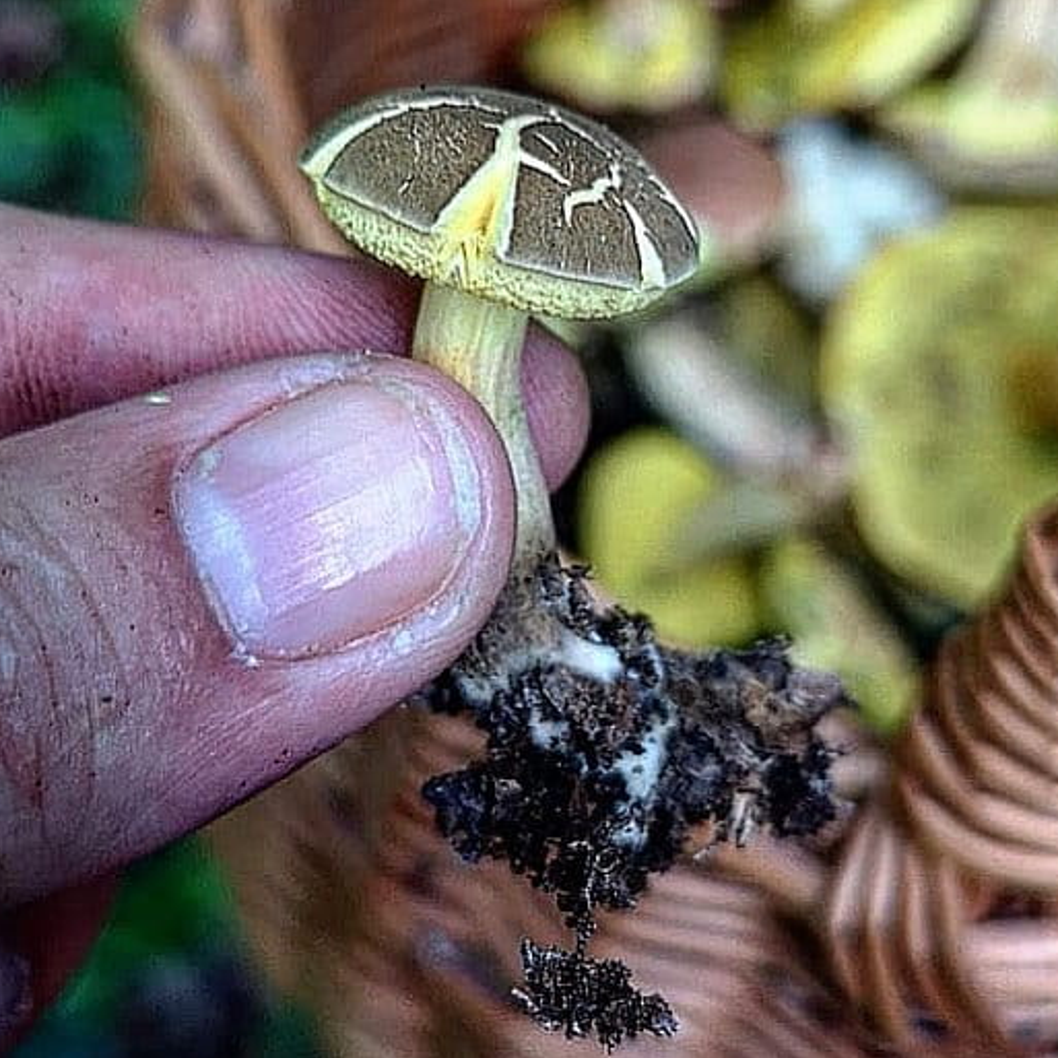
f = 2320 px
Need the bigger of the cracked brown cap at (502, 203) and the small mushroom at (549, 642).
=> the small mushroom
Please compute the straight-line distance between the cracked brown cap at (502, 203) and the small mushroom at (549, 642). (in m)
=> around 0.030 meters
the depth at the small mushroom at (549, 642) (m)?
=> around 0.141 meters
